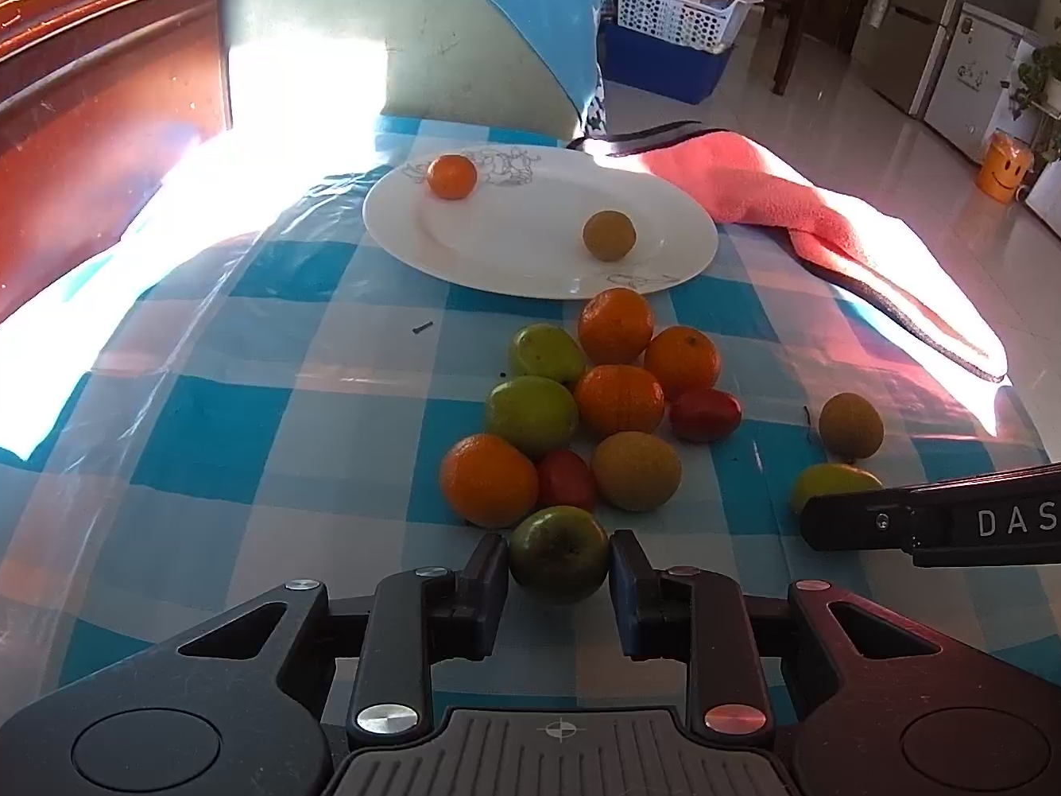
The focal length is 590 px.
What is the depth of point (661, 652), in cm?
9.8
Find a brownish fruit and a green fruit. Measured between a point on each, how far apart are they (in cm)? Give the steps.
Brownish fruit: pixel (634, 465), depth ≈ 19.5 cm
Green fruit: pixel (532, 411), depth ≈ 20.3 cm
Gap in the image plane ≈ 3.8 cm
Depth gap = 20.3 - 19.5 = 0.8 cm
Total distance = sqrt(gap in the image plane^2 + depth gap^2) = sqrt(3.8^2 + 0.8^2) = 3.9 cm
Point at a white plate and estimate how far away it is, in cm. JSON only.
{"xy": [511, 239], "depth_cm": 32.2}
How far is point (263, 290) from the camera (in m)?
0.265
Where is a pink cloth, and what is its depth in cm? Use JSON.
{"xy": [741, 182], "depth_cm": 38.0}
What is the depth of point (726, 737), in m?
0.058
